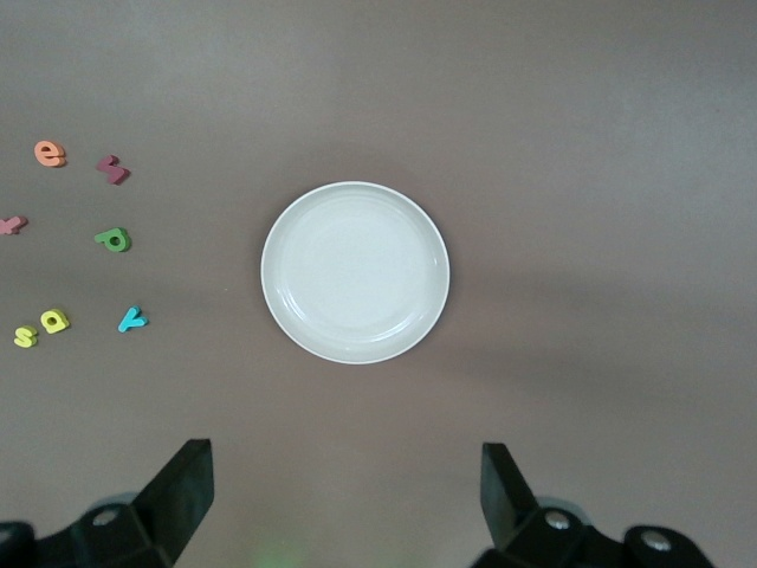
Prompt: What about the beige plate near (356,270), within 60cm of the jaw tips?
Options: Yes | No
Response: Yes

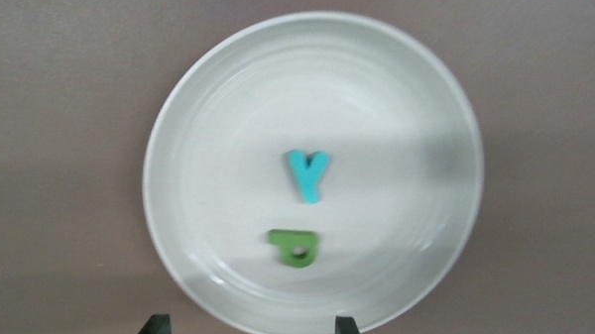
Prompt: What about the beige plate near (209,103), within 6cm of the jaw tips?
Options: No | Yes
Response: No

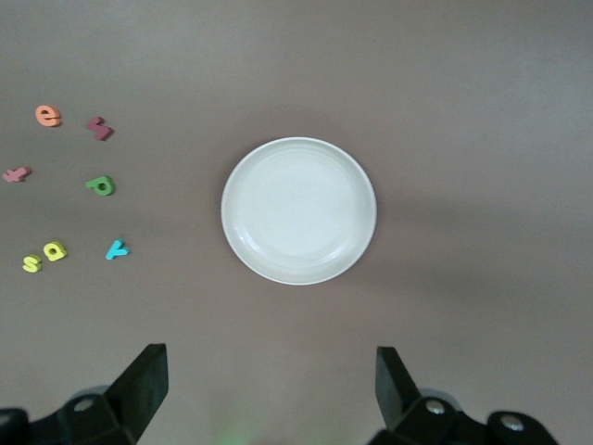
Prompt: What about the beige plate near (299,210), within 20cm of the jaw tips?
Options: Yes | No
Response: No

